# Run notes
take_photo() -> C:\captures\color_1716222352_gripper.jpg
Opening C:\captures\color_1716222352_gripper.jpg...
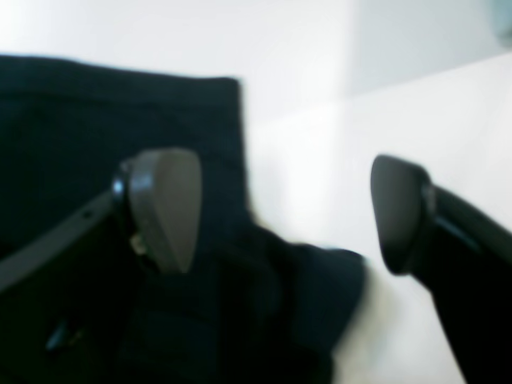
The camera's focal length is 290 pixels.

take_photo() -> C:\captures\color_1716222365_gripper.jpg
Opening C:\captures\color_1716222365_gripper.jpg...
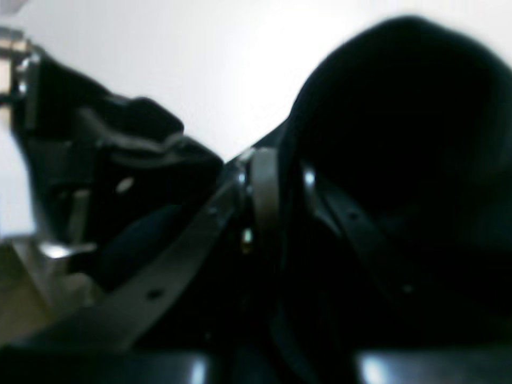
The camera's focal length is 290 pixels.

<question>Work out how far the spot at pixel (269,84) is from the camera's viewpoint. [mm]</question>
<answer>255 millimeters</answer>
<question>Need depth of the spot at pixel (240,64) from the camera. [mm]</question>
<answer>263 millimeters</answer>
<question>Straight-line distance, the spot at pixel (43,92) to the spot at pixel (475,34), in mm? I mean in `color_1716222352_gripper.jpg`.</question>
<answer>302 millimeters</answer>
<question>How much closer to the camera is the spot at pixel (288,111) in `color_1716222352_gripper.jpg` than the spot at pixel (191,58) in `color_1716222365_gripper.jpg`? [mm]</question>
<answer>75 millimeters</answer>
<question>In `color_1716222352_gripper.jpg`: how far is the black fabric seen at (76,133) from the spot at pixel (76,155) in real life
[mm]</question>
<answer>13 millimeters</answer>
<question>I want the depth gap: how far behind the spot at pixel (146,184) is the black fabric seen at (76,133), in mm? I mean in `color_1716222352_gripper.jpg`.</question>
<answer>108 millimeters</answer>
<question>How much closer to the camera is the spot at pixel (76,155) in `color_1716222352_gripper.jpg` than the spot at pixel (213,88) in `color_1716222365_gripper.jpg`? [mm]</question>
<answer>77 millimeters</answer>
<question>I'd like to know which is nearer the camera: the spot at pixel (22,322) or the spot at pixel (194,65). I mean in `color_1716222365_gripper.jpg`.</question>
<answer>The spot at pixel (194,65)</answer>
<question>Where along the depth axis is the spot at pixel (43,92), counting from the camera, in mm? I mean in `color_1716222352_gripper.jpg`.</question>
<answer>179 millimeters</answer>
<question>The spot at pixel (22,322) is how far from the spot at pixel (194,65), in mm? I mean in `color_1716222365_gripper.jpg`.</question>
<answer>1045 millimeters</answer>
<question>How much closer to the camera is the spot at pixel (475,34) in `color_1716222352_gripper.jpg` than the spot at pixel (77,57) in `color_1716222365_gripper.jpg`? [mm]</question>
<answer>69 millimeters</answer>
